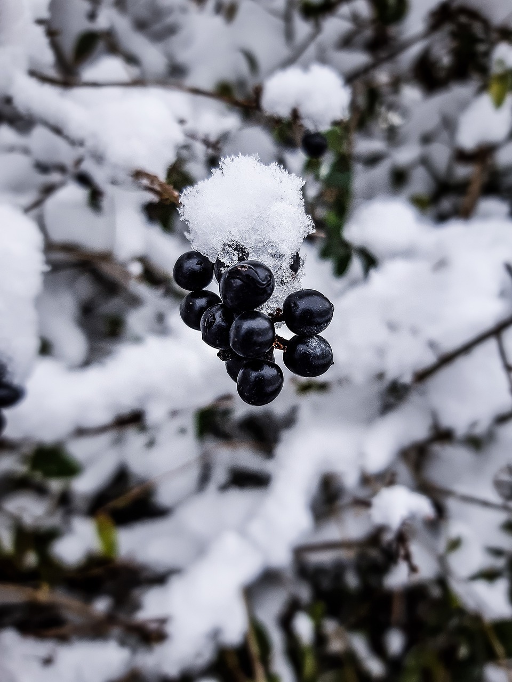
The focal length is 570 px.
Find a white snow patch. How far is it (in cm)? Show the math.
Location: (307, 95)
Edge pixels: (263, 89), (350, 101)
Size in pixels = √((350 − 263)² + (101 − 89)²) = 88 px
Real size ≈ 1.8 cm
Depth = focal length × real size ÷ size in pixels = 570 × 1.8 ÷ 88 = 11.7 cm
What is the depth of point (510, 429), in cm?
17.6
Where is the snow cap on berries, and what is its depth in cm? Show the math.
Location: (250, 217)
Edge pixels: (209, 178), (302, 269)
Size in pixels = √((302 − 209)² + (269 − 178)²) = 130 px
Real size ≈ 1.8 cm
Depth = focal length × real size ÷ size in pixels = 570 × 1.8 ÷ 130 = 7.9 cm
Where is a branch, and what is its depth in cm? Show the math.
Location: (145, 84)
Edge pixels: (29, 73), (256, 100)
Size in pixels = √((256 − 29)² + (100 − 73)²) = 229 px
Real size ≈ 5.1 cm
Depth = focal length × real size ÷ size in pixels = 570 × 5.1 ÷ 229 = 12.7 cm
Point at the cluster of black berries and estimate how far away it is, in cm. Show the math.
Location: (251, 324)
Edge pixels: (177, 259), (318, 375)
Size in pixels = √((318 − 177)² + (375 − 259)²) = 183 px
Real size ≈ 2.5 cm
Depth = focal length × real size ÷ size in pixels = 570 × 2.5 ÷ 183 = 7.8 cm
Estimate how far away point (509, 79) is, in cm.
15.4
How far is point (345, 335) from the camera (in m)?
0.146
